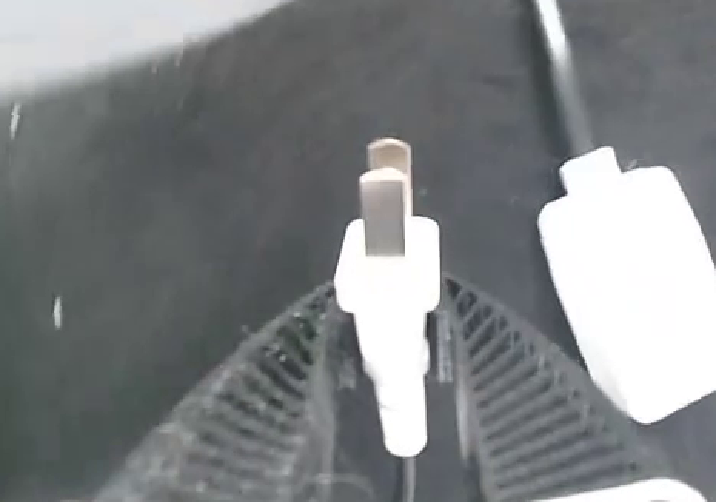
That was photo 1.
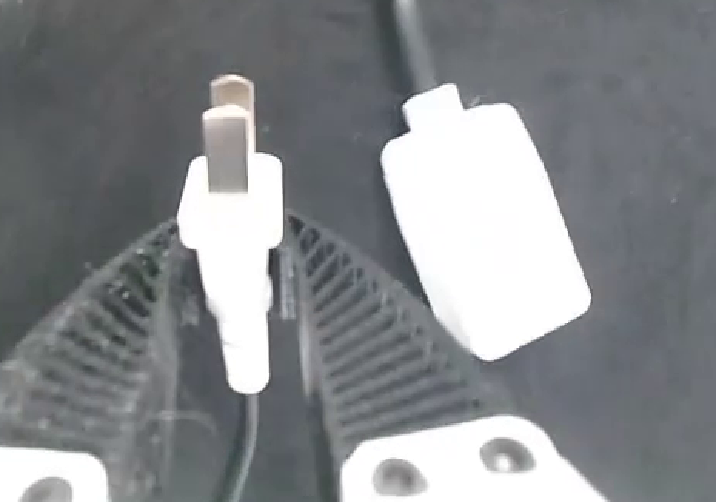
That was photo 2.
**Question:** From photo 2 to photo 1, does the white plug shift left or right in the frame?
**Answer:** Right.

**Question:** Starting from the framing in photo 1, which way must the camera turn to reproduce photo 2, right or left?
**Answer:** Right.

